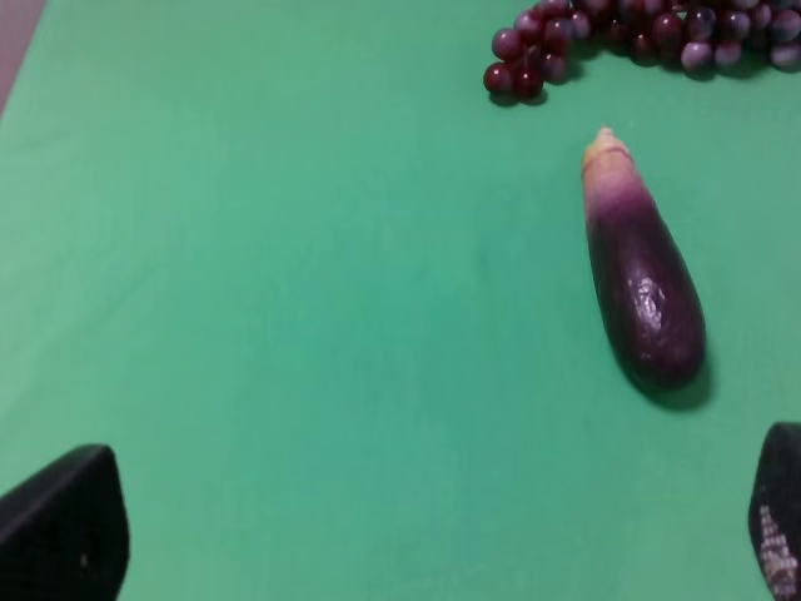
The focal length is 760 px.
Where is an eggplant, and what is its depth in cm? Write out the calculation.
Pixel: (642, 272)
Opposite edges: (592, 272), (676, 248)
Apparent size = √((676 − 592)² + (272 − 248)²) = 87 px
True size ≈ 4.0 cm
Depth = focal length × true size ÷ apparent size = 760 × 4.0 ÷ 87 = 34.9 cm
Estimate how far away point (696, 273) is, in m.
0.398
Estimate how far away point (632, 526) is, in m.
0.333
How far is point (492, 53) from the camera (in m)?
0.484
